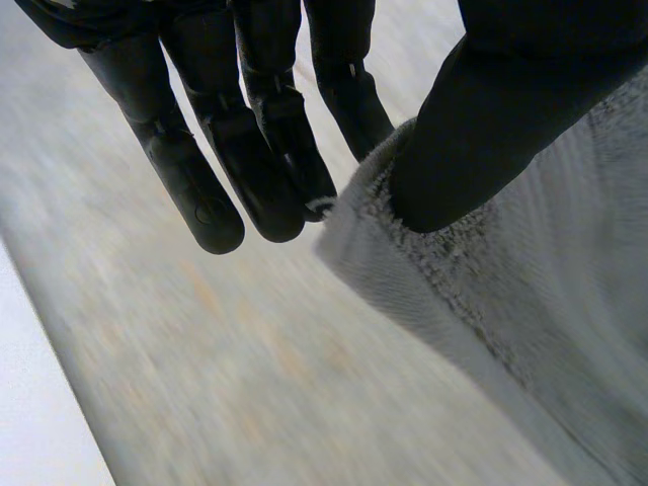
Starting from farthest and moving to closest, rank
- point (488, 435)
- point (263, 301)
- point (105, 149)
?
point (105, 149), point (263, 301), point (488, 435)

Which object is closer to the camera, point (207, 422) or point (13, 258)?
point (207, 422)

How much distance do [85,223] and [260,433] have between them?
437 mm

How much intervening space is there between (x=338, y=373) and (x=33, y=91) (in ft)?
2.554

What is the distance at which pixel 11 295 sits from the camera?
2.009ft

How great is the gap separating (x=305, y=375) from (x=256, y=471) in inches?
5.05

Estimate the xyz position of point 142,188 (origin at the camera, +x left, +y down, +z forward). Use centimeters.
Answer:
(29.9, -9.4, 64.7)

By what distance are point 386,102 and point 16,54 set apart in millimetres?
756

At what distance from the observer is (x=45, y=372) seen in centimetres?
56.5

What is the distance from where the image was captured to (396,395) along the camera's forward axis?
0.491m

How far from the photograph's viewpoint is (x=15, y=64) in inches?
31.07

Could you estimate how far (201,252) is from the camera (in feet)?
1.947

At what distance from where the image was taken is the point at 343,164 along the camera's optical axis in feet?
1.993

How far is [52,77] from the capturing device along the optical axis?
76.3cm

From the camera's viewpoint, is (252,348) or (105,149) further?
(105,149)

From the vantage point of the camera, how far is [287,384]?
0.514m

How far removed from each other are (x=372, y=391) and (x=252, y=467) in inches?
6.88

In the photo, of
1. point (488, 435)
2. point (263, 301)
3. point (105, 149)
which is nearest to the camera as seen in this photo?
point (488, 435)

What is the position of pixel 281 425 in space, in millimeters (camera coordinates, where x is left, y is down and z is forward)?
(54, 226, 499)

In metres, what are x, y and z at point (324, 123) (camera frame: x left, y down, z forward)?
(0.001, -0.198, 0.636)

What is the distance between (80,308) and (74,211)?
16.9 centimetres

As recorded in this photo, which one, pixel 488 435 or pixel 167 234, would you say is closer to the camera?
pixel 488 435

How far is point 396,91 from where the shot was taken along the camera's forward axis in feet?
2.085
